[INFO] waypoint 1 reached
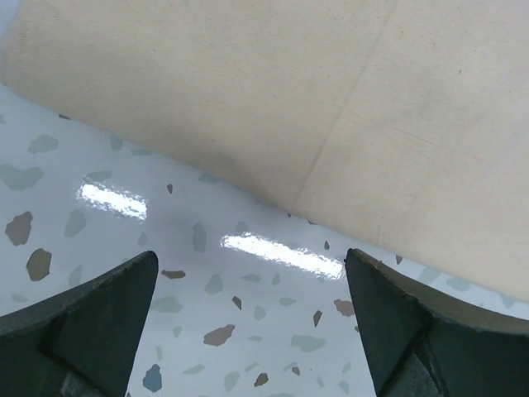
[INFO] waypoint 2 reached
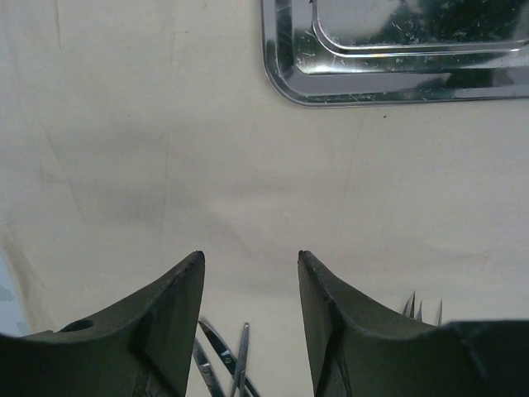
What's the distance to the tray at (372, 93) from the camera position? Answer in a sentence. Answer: The camera is separated from the tray at (372, 93) by 22.8 centimetres.
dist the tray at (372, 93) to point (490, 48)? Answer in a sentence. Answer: The segment joining the tray at (372, 93) and point (490, 48) has a length of 8.9 centimetres.
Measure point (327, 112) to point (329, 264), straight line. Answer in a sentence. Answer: The distance from point (327, 112) to point (329, 264) is 11.8 centimetres.
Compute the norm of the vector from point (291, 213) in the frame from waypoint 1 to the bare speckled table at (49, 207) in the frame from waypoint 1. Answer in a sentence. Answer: distance from point (291, 213) in the frame from waypoint 1 to the bare speckled table at (49, 207) in the frame from waypoint 1 is roughly 13.7 centimetres
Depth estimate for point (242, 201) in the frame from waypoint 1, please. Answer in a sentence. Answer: Point (242, 201) in the frame from waypoint 1 sits 19.4 centimetres from the camera.
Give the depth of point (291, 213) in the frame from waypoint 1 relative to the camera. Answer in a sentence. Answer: The distance from the camera to point (291, 213) in the frame from waypoint 1 is 20.0 centimetres.
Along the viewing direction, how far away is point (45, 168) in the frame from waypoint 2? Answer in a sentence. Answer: The distance between the camera and point (45, 168) in the frame from waypoint 2 comes out to 22.8 centimetres.
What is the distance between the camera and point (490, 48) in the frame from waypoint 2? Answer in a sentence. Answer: The distance between the camera and point (490, 48) in the frame from waypoint 2 comes out to 22.6 centimetres.
